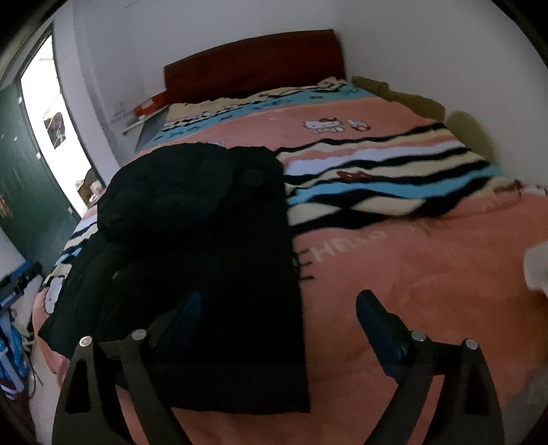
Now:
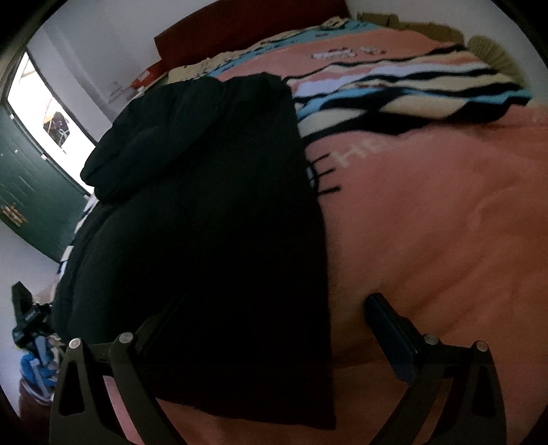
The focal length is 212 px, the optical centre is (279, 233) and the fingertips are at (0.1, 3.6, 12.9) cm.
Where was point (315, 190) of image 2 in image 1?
[297, 275]
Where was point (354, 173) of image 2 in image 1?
[325, 267]
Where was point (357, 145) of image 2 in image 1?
[329, 244]
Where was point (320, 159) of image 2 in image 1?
[302, 253]
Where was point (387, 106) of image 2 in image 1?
[357, 206]
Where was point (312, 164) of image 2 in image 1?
[297, 255]
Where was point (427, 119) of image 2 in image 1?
[388, 216]
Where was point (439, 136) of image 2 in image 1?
[393, 234]
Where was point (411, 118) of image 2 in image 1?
[375, 214]
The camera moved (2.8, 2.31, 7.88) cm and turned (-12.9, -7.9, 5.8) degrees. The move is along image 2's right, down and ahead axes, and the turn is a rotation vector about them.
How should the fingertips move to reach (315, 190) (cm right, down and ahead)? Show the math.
Same point in image 1: (297, 275)
Lens distortion: too large to triangulate
Estimated depth ~ 14.2 cm
Right of the camera = (x - centre x) * depth / focal length = (315 - 279) * 14.2 / 212 = 2.4 cm
Down from the camera = (y - centre y) * depth / focal length = (190 - 233) * 14.2 / 212 = -2.9 cm
Offset = (right, down, depth) - fingertips = (2.4, -2.9, 14.2) - (0.1, 3.6, 12.9) = (2.3, -6.5, 1.3) cm
Would the fingertips close on that exact spot? no
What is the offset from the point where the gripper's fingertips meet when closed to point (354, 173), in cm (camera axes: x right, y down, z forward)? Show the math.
Same point in image 1: (325, 267)
Lens distortion: too large to triangulate
Estimated depth ~ 13.6 cm
Right of the camera ~ 5.2 cm
Down from the camera ~ -4.2 cm
Offset = (right, down, depth) - fingertips = (5.2, -4.2, 13.6) - (0.1, 3.6, 12.9) = (5.1, -7.8, 0.7) cm
Would the fingertips close on that exact spot? no
